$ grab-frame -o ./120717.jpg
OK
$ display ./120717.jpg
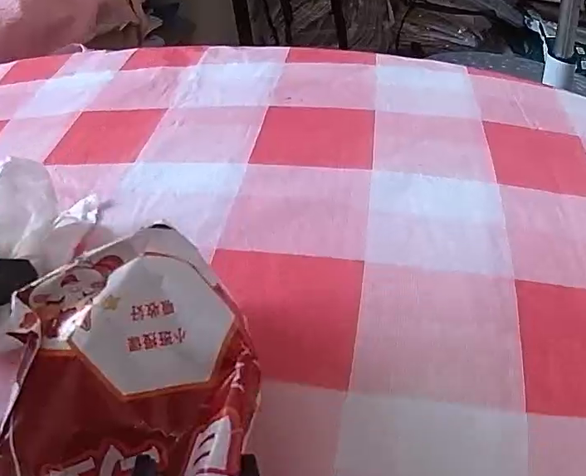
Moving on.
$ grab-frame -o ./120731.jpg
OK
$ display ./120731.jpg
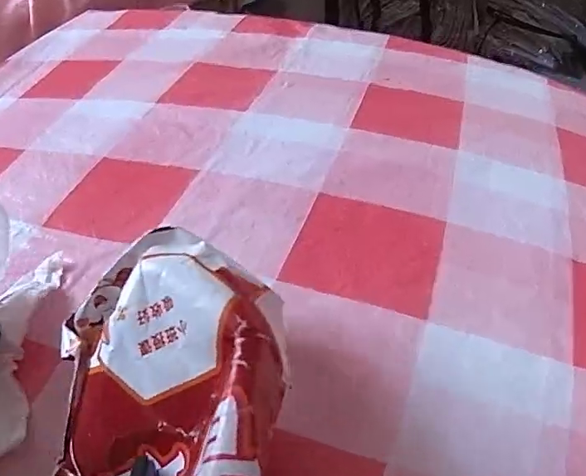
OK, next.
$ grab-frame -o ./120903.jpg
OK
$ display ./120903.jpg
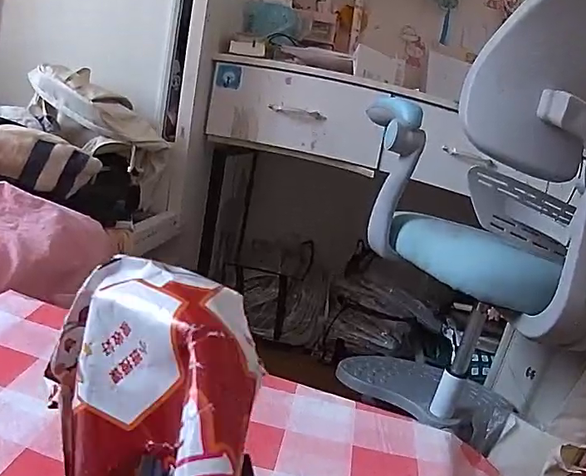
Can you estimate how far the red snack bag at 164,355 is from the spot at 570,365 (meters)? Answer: 0.939 metres.
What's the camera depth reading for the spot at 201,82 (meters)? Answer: 1.121 metres.
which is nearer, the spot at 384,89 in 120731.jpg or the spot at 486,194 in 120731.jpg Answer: The spot at 486,194 in 120731.jpg.
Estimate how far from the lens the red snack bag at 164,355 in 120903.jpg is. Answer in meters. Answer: 0.111 metres.
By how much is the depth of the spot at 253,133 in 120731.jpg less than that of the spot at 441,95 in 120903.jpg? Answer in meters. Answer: 1.243 metres.
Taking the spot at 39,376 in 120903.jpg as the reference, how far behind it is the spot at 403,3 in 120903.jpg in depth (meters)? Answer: 1.142 metres.
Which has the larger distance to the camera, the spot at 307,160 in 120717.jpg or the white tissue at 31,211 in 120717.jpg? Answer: The spot at 307,160 in 120717.jpg.
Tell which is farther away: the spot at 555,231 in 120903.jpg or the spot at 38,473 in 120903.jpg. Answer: The spot at 555,231 in 120903.jpg.
